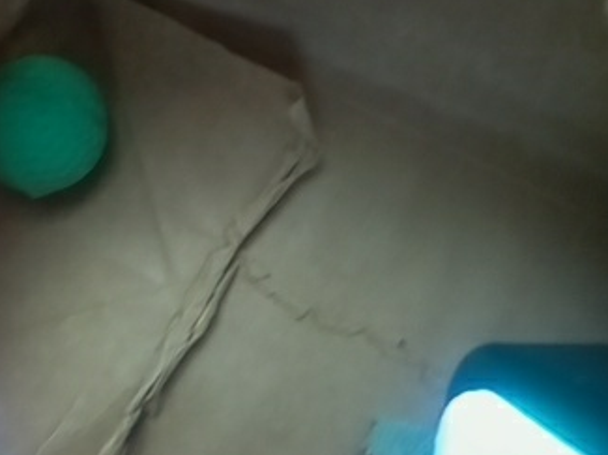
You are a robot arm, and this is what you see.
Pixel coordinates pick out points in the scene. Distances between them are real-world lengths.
Query: So how far is the point at (x=120, y=266) from the point at (x=101, y=248)? Roughly is fine.
Result: 1 cm
Query: I want to know how far the point at (x=244, y=268) is from the camera. Roughly is fine.
Result: 21 cm
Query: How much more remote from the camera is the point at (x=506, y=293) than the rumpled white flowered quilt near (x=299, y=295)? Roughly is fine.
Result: This image doesn't seem to have a rumpled white flowered quilt in it.
Query: Where in the image do you see the green ball, and how far from the camera (in cm)?
Result: (x=40, y=126), 18 cm
